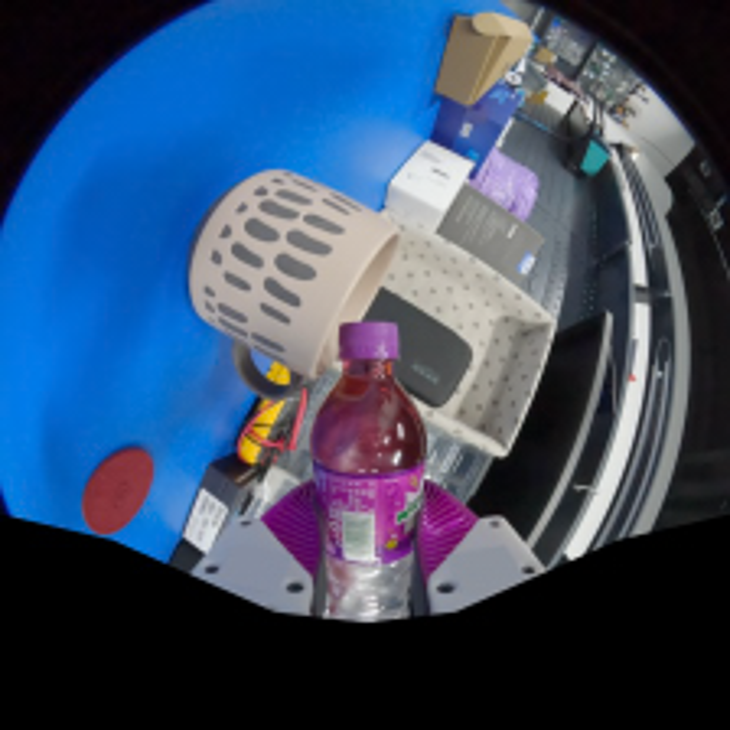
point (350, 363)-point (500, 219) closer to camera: Point (350, 363).
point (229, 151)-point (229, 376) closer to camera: Point (229, 151).
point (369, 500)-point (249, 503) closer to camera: Point (369, 500).
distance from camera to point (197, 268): 4.3 inches.
